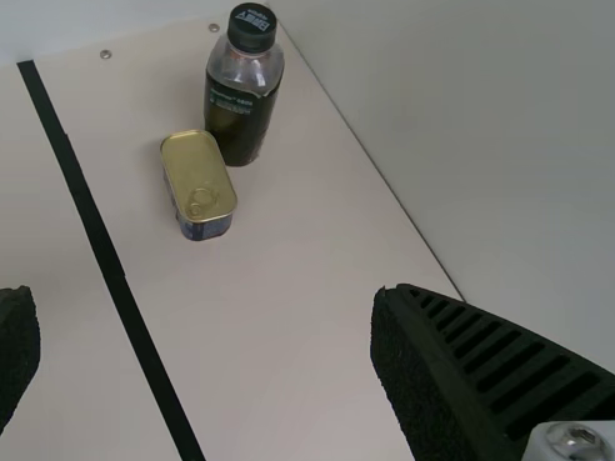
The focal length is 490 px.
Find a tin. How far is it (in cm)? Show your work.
Position in the image: (199, 184)
Edge pixels: (184, 132), (215, 236)
Size in the image = sqrt((215 - 184)^2 + (236 - 132)^2) = 109 px
Physical size: about 10.7 cm
Distance = focal length * physical size / size in the image = 490 * 10.7 / 109 = 48.1 cm
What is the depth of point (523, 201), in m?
0.40
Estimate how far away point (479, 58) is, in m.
0.39
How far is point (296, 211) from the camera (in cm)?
51.9
